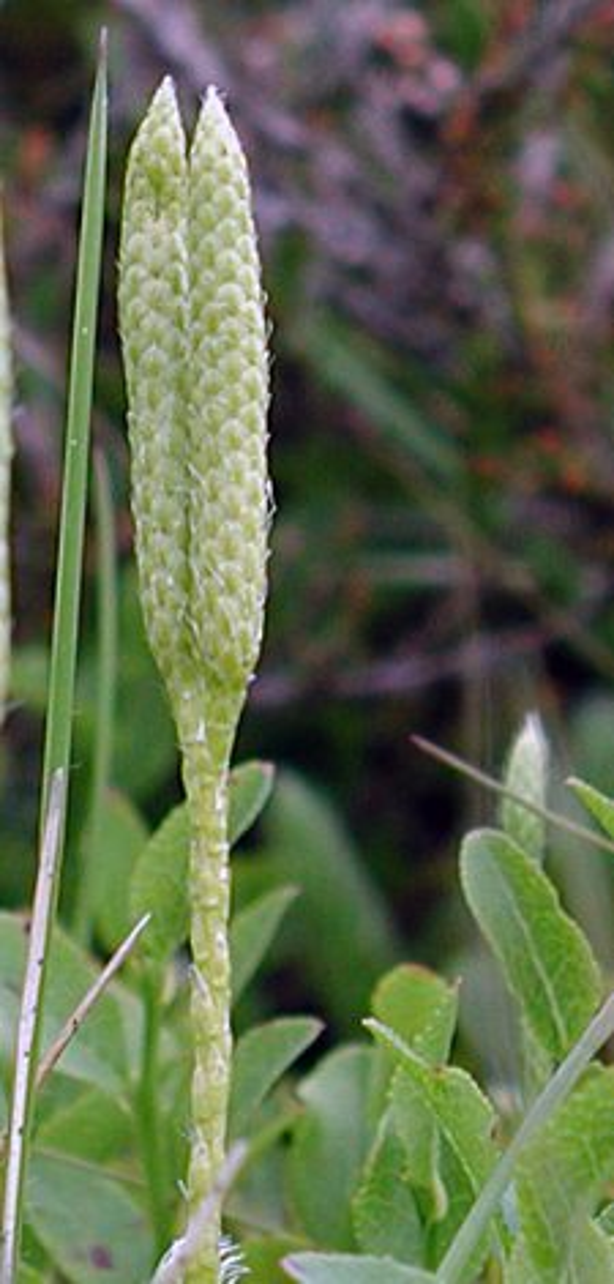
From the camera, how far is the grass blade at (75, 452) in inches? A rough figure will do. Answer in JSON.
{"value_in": 6}
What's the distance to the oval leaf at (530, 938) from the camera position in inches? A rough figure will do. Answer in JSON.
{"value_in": 6}
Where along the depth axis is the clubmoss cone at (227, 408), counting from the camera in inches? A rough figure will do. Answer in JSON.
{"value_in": 6}
